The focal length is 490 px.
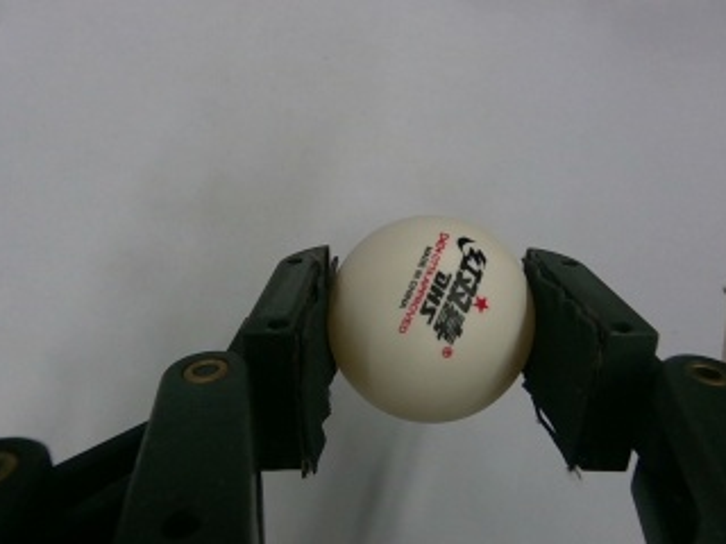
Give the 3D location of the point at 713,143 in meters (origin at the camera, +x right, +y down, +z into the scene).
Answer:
(0.137, -0.050, 0.187)

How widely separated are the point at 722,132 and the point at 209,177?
0.198 metres

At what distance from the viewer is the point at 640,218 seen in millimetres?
176

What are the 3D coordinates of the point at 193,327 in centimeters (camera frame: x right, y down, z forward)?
(-5.4, 1.8, 15.8)

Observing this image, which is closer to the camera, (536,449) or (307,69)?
(536,449)

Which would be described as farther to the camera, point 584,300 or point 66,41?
point 66,41

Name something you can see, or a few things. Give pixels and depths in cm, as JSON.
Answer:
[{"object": "white ball", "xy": [429, 316], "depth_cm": 7.1}]

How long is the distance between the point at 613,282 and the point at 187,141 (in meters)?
0.159

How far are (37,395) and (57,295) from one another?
3.1cm

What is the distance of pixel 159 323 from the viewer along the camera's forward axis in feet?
0.519

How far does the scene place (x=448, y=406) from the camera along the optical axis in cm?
7.3

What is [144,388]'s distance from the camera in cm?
15.2

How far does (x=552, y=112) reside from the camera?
7.40 inches

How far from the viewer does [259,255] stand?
0.166 metres

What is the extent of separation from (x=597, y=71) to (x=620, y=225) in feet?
0.221

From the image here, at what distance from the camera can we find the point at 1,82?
182 millimetres

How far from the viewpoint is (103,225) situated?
0.167m
